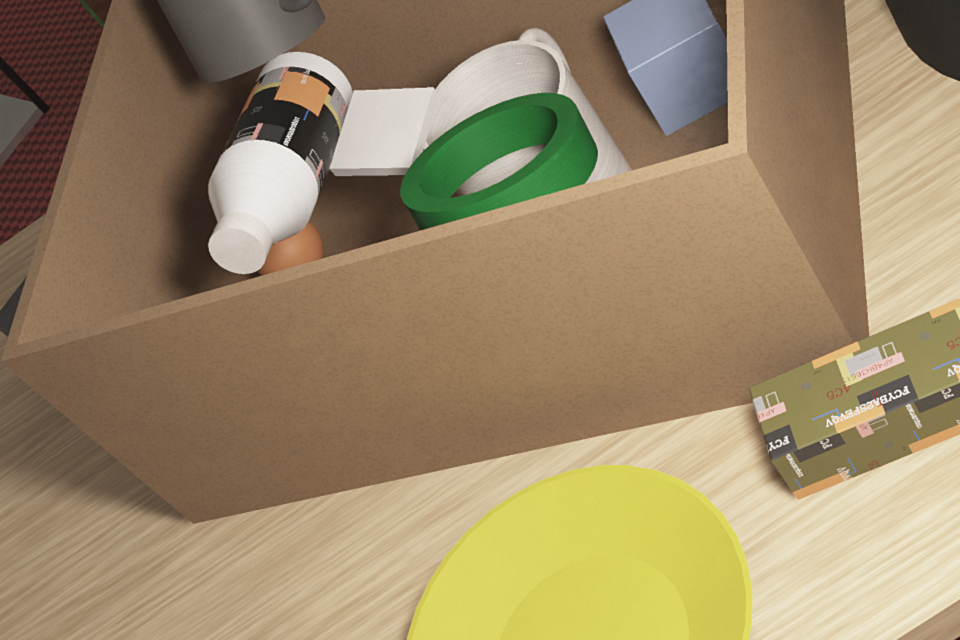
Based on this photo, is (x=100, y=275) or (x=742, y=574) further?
(x=100, y=275)

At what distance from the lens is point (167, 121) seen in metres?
1.038

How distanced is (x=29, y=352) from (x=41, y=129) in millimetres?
1911

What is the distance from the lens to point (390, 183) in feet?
3.519

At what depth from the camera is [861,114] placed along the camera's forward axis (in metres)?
0.920

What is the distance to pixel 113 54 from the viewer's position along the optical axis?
1003 millimetres

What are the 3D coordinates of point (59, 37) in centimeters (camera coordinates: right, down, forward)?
(-69.9, -46.9, 283.0)

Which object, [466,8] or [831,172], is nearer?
[831,172]

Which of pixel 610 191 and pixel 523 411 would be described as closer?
pixel 610 191

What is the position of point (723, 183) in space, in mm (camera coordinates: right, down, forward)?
(103, -57, 717)

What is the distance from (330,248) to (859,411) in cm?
40.8

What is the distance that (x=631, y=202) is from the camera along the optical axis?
2.400ft

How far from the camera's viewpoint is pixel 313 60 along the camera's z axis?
0.953 meters

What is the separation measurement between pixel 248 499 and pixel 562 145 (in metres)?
0.290

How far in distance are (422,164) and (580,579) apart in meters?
0.222

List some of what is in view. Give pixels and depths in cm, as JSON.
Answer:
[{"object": "bottle", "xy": [276, 158], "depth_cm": 88.5}]

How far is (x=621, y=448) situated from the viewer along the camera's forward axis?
0.865 meters

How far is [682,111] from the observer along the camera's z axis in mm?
967
